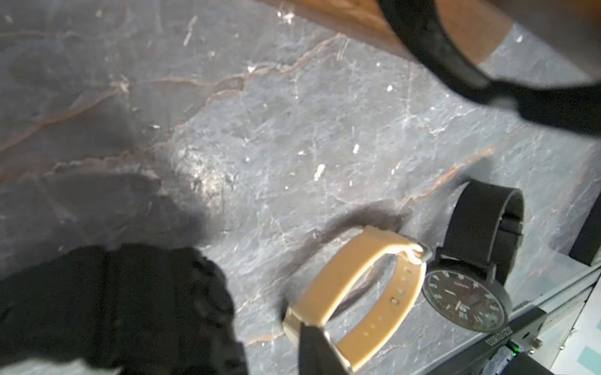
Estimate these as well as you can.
Q1. I'm trying to figure out if the spot at <391, 247> or the spot at <185, 130> is closer to the camera. Which?
A1. The spot at <185, 130>

Q2. Say how much deeper the spot at <554, 320> sits than the spot at <132, 128>. [cm] Roughly is fine. Say it as you would aloud.
A2. Forty-four centimetres

Q3. For the spot at <245, 35> and the spot at <501, 196>, whose distance to the camera is larger?
A3. The spot at <501, 196>

Q4. What distance separates the spot at <240, 256> from the camera, in cm? Roughly is fine. Say it as you would aloud.
A4. Twelve centimetres

